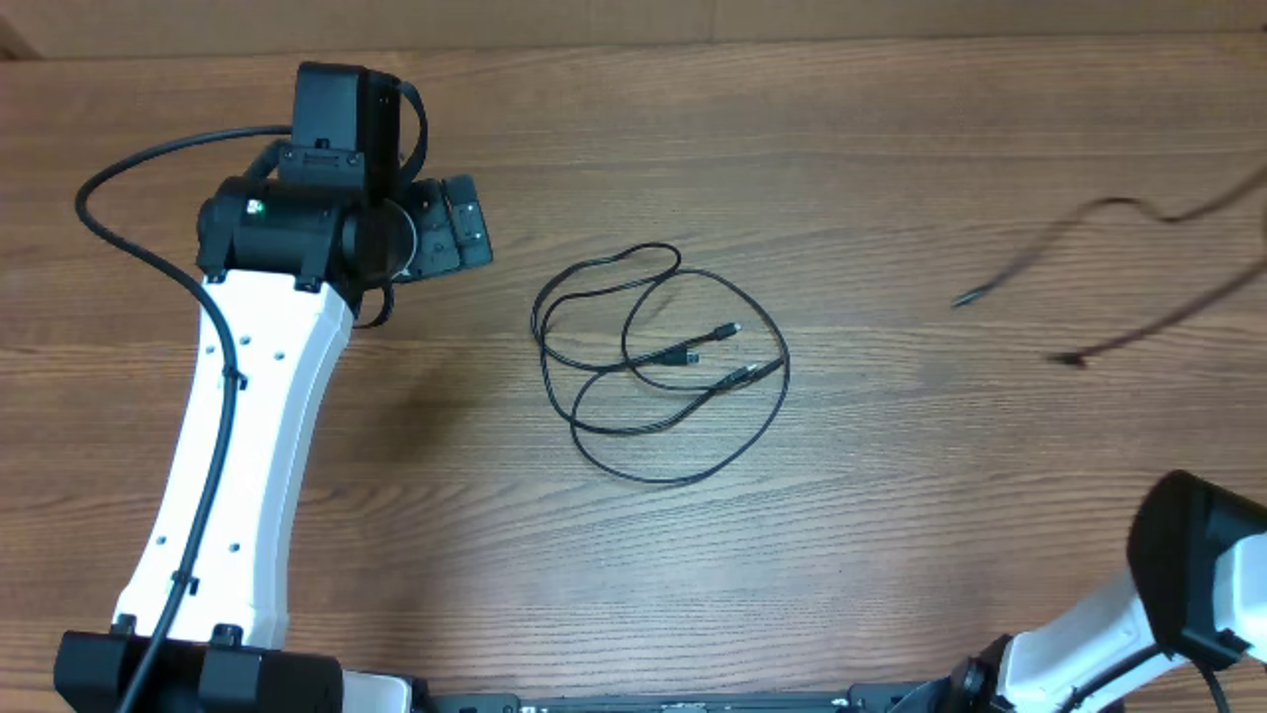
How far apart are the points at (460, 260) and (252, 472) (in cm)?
26.3
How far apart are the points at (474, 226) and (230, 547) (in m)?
0.320
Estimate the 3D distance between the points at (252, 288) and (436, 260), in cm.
20.5
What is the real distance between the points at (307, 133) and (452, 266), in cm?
15.5
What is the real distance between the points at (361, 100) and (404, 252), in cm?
11.2
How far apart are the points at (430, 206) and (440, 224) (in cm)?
1.4
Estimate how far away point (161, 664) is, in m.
0.455
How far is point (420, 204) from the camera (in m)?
0.642
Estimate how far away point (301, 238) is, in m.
0.458
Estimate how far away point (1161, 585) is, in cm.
47.1
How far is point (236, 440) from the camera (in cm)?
42.3
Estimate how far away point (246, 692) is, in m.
0.382
